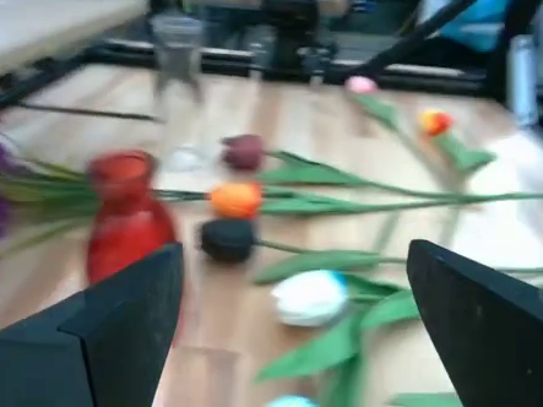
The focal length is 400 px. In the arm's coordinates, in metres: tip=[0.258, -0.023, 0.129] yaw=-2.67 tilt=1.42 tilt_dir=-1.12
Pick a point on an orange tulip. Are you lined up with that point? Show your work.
Orange tulip: pixel (238, 196)
Going straight down, the gripper lands: below the picture
Offset right in the picture ≈ -0.021 m
Offset up in the picture ≈ 0.198 m
Picture right, in the arm's axes = (cos(yaw), sin(yaw)) = (cos(-2.67), sin(-2.67)) = (-0.891, -0.454)
Picture up, in the arm's axes = (-sin(yaw), cos(yaw)) = (0.454, -0.891)
Move = offset right × picture right + offset up × picture up = -0.021 × (-0.891, -0.454) + 0.198 × (0.454, -0.891) = (0.109, -0.167) m
Target = tip + move = (0.258, -0.023) + (0.109, -0.167) = (0.367, -0.190) m
Distance to move = √(0.109² + (-0.167)²) = 0.199 m
Lined up (within 0.02 m)? 0.199 ≥ 0.02, so no
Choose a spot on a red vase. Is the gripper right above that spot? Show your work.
Red vase: pixel (134, 224)
Going straight down, the gripper lands: below the picture
Offset right in the picture ≈ -0.073 m
Offset up in the picture ≈ 0.086 m
Picture right, in the arm's axes = (cos(yaw), sin(yaw)) = (cos(-2.67), sin(-2.67)) = (-0.891, -0.454)
Picture up, in the arm's axes = (-sin(yaw), cos(yaw)) = (0.454, -0.891)
Move = offset right × picture right + offset up × picture up = -0.073 × (-0.891, -0.454) + 0.086 × (0.454, -0.891) = (0.104, -0.043) m
Target = tip + move = (0.258, -0.023) + (0.104, -0.043) = (0.362, -0.066) m
Distance to move = √(0.104² + (-0.043)²) = 0.113 m
Lined up (within 0.02 m)? 0.113 ≥ 0.02, so no
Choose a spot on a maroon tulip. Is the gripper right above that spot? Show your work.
Maroon tulip: pixel (243, 151)
Going straight down, the gripper lands: below the picture
Offset right in the picture ≈ -0.022 m
Offset up in the picture ≈ 0.291 m
Picture right, in the arm's axes = (cos(yaw), sin(yaw)) = (cos(-2.67), sin(-2.67)) = (-0.891, -0.454)
Picture up, in the arm's axes = (-sin(yaw), cos(yaw)) = (0.454, -0.891)
Move = offset right × picture right + offset up × picture up = -0.022 × (-0.891, -0.454) + 0.291 × (0.454, -0.891) = (0.152, -0.249) m
Target = tip + move = (0.258, -0.023) + (0.152, -0.249) = (0.410, -0.272) m
Distance to move = √(0.152² + (-0.249)²) = 0.292 m
Lined up (within 0.02 m)? 0.292 ≥ 0.02, so no
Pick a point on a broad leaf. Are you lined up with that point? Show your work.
Broad leaf: pixel (332, 347)
Going straight down, the gripper lands: below the picture
Offset right in the picture ≈ 0.041 m
Offset up in the picture ≈ 0.065 m
Picture right, in the arm's axes = (cos(yaw), sin(yaw)) = (cos(-2.67), sin(-2.67)) = (-0.891, -0.454)
Picture up, in the arm's axes = (-sin(yaw), cos(yaw)) = (0.454, -0.891)
Move = offset right × picture right + offset up × picture up = 0.041 × (-0.891, -0.454) + 0.065 × (0.454, -0.891) = (-0.007, -0.077) m
Target = tip + move = (0.258, -0.023) + (-0.007, -0.077) = (0.251, -0.100) m
Distance to move = √((-0.007)² + (-0.077)²) = 0.077 m
Lined up (within 0.02 m)? 0.077 ≥ 0.02, so no
